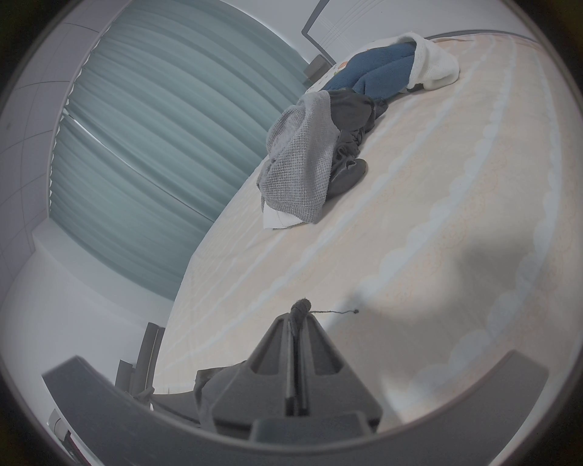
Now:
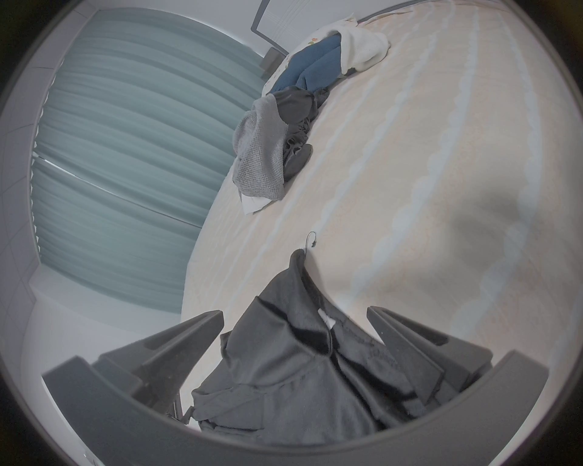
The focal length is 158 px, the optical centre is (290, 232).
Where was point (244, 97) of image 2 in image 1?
[283, 100]
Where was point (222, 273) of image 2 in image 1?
[222, 286]
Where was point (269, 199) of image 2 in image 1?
[300, 220]
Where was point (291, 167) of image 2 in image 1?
[338, 185]
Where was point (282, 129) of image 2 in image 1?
[333, 134]
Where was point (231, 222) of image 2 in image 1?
[245, 229]
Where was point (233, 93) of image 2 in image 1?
[272, 94]
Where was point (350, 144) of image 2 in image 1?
[428, 174]
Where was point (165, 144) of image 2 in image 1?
[195, 131]
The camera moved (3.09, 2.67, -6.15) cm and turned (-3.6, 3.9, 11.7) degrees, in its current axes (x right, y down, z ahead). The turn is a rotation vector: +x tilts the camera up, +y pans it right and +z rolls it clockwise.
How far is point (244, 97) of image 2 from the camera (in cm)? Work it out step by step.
Same point in image 1: (283, 100)
Lens distortion: too large to triangulate
Depth ≈ 109.1 cm
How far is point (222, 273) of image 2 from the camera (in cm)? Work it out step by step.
Same point in image 1: (222, 286)
Lens distortion: too large to triangulate
Depth ≈ 39.2 cm
